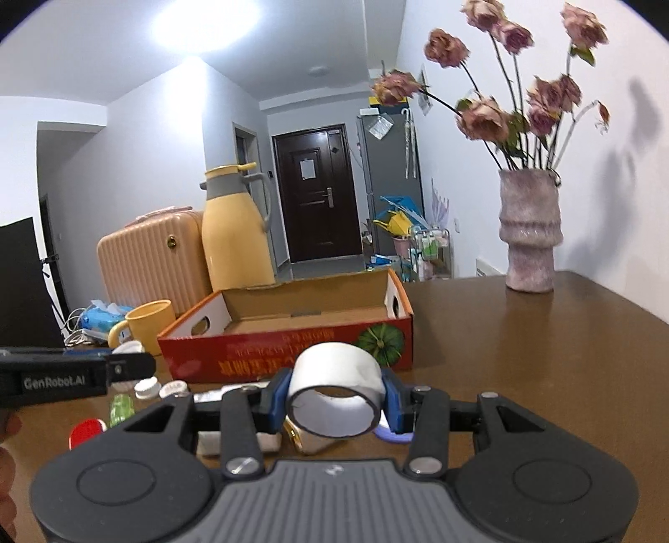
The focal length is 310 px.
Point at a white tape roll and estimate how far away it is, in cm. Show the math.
Pixel: (340, 368)
Edges: (291, 380), (382, 401)
Apparent size = √((382 − 291)² + (401 − 380)²) = 93 px
Actual size ≈ 3.7 cm
Depth = focal length × actual size / apparent size = 310 × 3.7 / 93 = 12.3 cm
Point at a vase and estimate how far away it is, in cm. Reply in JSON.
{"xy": [530, 221], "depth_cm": 47.9}
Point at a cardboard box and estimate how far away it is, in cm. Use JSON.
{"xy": [200, 340], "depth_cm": 35.9}
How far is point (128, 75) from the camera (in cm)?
201.6
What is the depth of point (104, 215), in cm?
281.2
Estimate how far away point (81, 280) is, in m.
3.123
